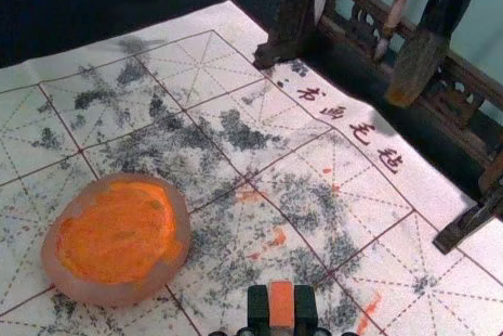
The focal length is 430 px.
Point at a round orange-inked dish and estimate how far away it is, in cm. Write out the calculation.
Pixel: (115, 247)
Edge pixels: (67, 294), (173, 187)
Apparent size = sqrt((173 - 67)^2 + (294 - 187)^2) = 151 px
Actual size: about 10.0 cm
Distance = focal length * actual size / apparent size = 430 * 10.0 / 151 = 28.5 cm
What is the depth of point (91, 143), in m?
0.355
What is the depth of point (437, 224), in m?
0.337
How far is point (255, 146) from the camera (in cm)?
37.5
